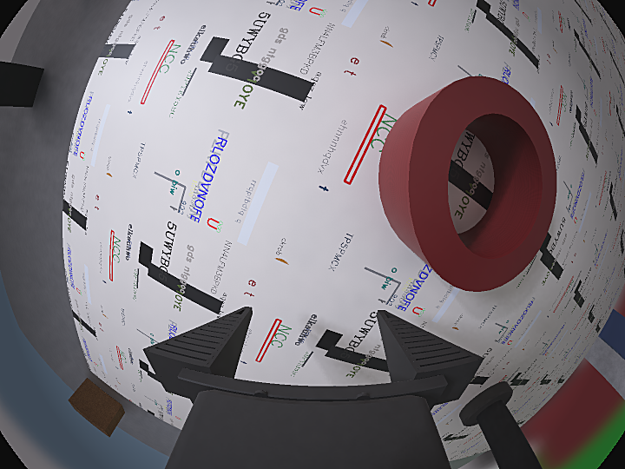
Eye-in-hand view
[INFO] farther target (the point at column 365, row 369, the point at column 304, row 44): The point at column 365, row 369.
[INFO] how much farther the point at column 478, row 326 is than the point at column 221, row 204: 0.03 m.
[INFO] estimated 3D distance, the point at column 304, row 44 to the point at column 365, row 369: 0.26 m.
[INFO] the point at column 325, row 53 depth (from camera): 0.11 m.
